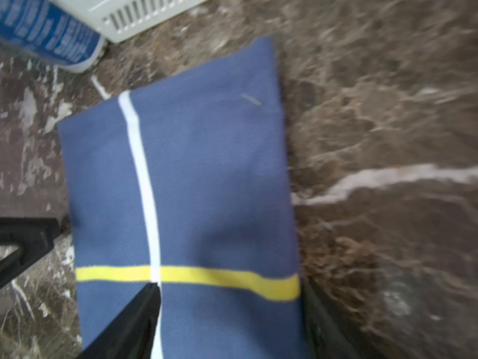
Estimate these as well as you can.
**Relative to my gripper, is the cloth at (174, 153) on the left or the right?**
left

**Give the along-axis distance from the fingertip plane to the cloth. I need it in millimeters.**
55 millimetres

